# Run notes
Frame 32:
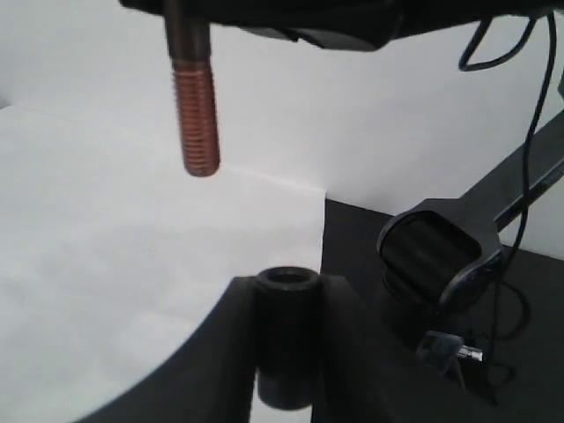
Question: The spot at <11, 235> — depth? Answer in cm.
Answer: ~50.5 centimetres.

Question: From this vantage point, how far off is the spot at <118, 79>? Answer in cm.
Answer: ~71.3 centimetres.

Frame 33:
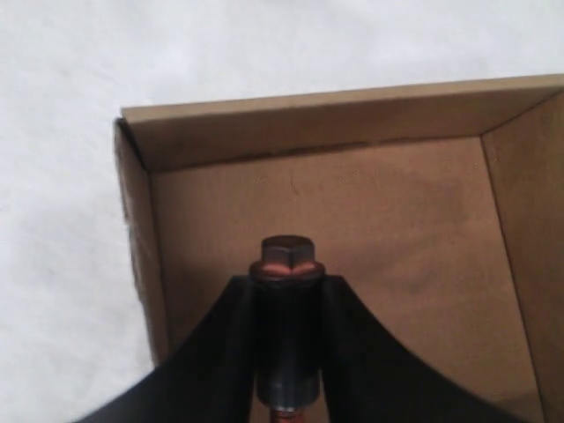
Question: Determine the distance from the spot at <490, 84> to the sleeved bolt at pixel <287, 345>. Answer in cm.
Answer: ~10.4 centimetres.

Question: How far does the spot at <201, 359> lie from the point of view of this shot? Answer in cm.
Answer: ~7.7 centimetres.

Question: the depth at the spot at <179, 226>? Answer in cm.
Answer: ~16.1 centimetres.

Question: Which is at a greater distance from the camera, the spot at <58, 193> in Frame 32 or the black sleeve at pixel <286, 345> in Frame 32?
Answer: The spot at <58, 193> in Frame 32.

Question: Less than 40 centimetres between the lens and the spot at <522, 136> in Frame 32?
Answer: No.

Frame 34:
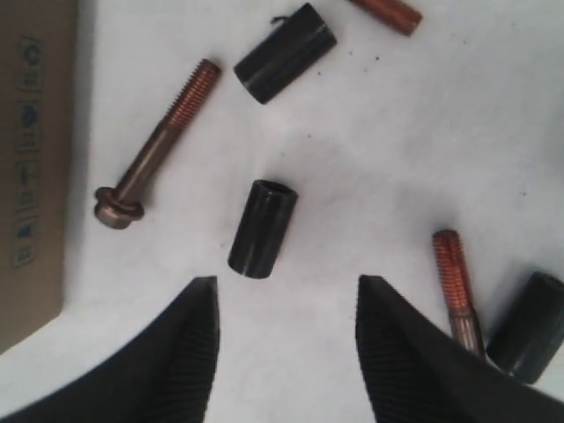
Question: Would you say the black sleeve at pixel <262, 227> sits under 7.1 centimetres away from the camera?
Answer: No.

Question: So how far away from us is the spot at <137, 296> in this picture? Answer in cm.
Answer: ~18.1 centimetres.

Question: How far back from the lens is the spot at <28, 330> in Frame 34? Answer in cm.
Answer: ~17.3 centimetres.

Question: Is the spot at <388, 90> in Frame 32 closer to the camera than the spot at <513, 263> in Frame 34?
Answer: No.

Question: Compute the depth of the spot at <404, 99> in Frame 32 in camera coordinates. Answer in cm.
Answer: ~66.5 centimetres.

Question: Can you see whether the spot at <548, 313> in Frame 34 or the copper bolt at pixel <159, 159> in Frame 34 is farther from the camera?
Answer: The copper bolt at pixel <159, 159> in Frame 34.

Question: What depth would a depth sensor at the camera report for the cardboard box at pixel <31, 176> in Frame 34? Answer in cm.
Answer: ~16.1 centimetres.

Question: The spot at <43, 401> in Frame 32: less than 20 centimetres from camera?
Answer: No.

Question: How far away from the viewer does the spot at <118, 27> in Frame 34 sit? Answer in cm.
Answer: ~16.9 centimetres.

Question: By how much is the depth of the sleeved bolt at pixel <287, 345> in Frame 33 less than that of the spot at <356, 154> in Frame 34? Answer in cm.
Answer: 5.4 centimetres.

